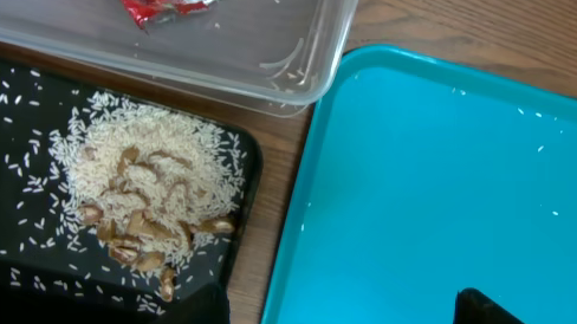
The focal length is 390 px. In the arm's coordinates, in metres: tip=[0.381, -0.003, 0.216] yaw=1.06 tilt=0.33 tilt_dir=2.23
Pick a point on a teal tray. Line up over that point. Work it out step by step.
Teal tray: pixel (485, 185)
Where the gripper would land: (306, 168)
Offset right in the image ≈ 0.153 m
Offset up in the image ≈ -0.017 m
Image right, in the arm's axes = (cos(yaw), sin(yaw)) = (cos(1.06), sin(1.06)) = (0.489, 0.872)
Image up, in the arm's axes = (-sin(yaw), cos(yaw)) = (-0.872, 0.489)
Move = offset right · image right + offset up · image up = 0.153 · (0.489, 0.872) + (-0.017) · (-0.872, 0.489) = (0.090, 0.125) m
Target = tip + move = (0.381, -0.003) + (0.090, 0.125) = (0.471, 0.122) m
Distance to move = √(0.090² + 0.125²) = 0.154 m
Lined up before moving (within 0.02 m)? 0.154 ≥ 0.02, so no
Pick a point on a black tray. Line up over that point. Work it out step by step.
Black tray: pixel (72, 315)
Where the gripper would land: (306, 168)
Offset right in the image ≈ -0.189 m
Offset up in the image ≈ -0.119 m
Image right, in the arm's axes = (cos(yaw), sin(yaw)) = (cos(1.06), sin(1.06)) = (0.489, 0.872)
Image up, in the arm's axes = (-sin(yaw), cos(yaw)) = (-0.872, 0.489)
Move = offset right · image right + offset up · image up = -0.189 · (0.489, 0.872) + (-0.119) · (-0.872, 0.489) = (0.011, -0.223) m
Target = tip + move = (0.381, -0.003) + (0.011, -0.223) = (0.392, -0.226) m
Distance to move = √(0.011² + (-0.223)²) = 0.223 m
Lined up before moving (within 0.02 m)? 0.223 ≥ 0.02, so no
